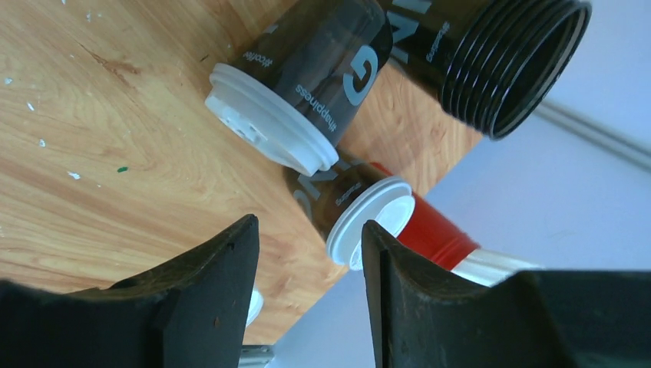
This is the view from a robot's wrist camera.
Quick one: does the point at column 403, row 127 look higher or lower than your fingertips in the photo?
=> higher
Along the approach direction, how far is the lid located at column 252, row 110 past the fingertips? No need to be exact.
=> 0.06 m
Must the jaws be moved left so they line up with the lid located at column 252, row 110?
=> yes
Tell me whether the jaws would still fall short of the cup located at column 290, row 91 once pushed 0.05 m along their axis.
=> yes
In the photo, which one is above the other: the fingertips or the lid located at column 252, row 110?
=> the lid located at column 252, row 110
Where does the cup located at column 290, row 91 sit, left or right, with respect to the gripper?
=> left
